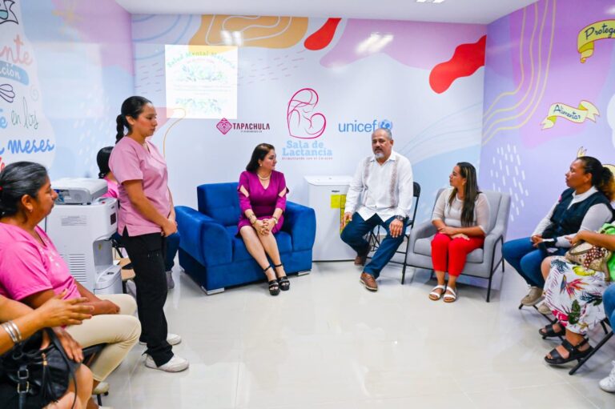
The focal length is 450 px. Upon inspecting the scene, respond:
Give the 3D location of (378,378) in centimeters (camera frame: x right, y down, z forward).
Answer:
(42, 103, 264)

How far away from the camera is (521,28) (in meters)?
4.99

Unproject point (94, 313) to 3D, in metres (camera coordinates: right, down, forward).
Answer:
(-1.02, 0.52, 2.13)

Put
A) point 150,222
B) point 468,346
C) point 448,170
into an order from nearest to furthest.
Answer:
point 150,222 → point 468,346 → point 448,170

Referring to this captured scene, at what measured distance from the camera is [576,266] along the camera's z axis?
2.81 meters

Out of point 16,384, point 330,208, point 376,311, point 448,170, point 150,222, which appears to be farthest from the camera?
point 448,170

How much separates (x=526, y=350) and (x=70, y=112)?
381cm

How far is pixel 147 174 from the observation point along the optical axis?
2508 mm

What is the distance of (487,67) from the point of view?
5.69 metres

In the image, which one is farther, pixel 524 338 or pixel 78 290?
pixel 524 338

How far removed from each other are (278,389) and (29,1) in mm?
2927

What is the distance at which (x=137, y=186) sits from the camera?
7.98 feet

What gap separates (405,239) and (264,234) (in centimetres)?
241

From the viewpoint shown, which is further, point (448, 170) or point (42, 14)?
point (448, 170)

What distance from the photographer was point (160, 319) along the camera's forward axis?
263cm

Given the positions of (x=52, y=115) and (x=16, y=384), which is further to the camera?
(x=52, y=115)

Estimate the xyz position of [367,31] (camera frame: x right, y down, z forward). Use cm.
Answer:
(74, -211, 543)

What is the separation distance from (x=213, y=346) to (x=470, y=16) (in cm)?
465

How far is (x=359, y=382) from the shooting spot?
2.59 metres

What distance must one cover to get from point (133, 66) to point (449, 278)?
413 cm

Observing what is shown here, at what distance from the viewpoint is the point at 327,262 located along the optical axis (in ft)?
16.1

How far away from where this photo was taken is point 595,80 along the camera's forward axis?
408cm

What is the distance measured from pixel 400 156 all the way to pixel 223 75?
2.34 metres
